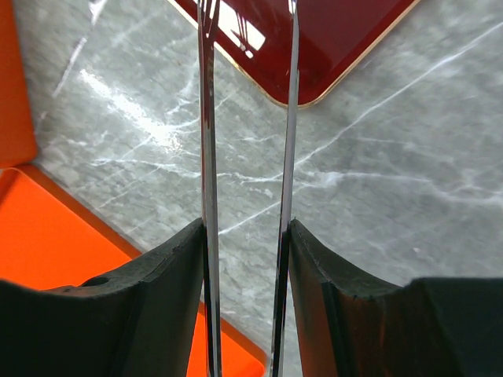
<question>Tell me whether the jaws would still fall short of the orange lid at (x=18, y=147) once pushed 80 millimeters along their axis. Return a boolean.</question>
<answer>true</answer>
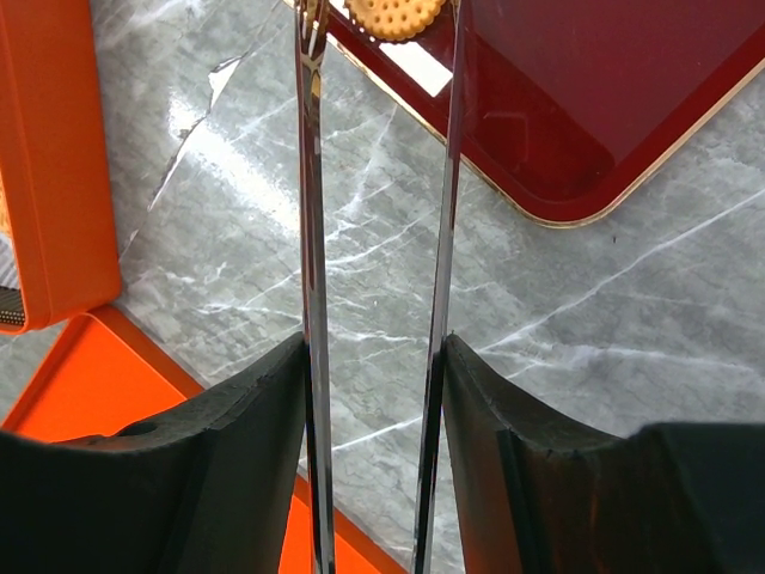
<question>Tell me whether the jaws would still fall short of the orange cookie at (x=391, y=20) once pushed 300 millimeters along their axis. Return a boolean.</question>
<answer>false</answer>
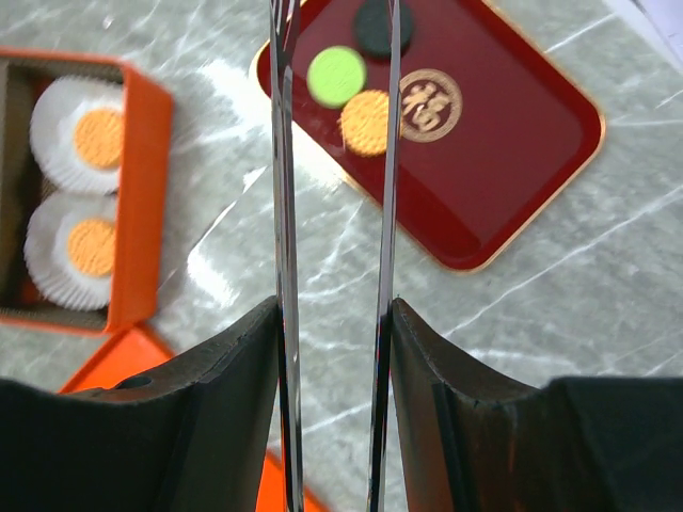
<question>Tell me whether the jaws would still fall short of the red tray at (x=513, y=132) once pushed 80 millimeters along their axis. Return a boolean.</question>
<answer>true</answer>
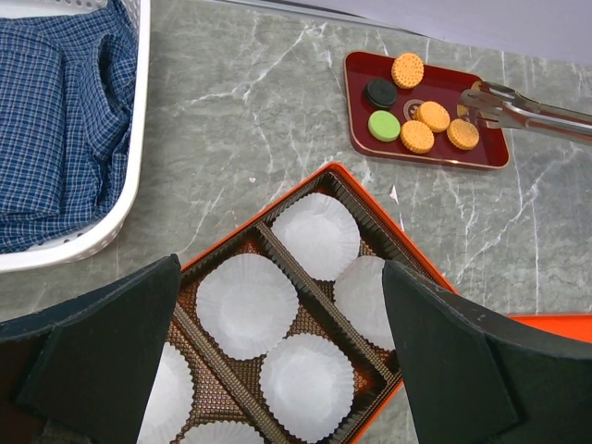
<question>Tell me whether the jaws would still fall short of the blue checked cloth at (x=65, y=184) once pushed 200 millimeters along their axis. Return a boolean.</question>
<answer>false</answer>
